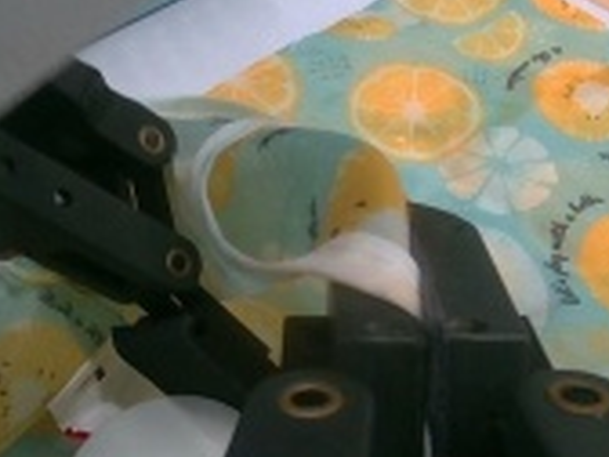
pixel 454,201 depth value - 28.1 centimeters
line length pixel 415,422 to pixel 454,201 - 18.4 centimeters
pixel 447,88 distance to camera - 31.5 centimeters
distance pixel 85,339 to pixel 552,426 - 15.9 centimeters
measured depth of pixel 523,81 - 31.4 centimeters
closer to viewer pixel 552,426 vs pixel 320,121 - Pixel 552,426
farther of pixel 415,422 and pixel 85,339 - Pixel 85,339
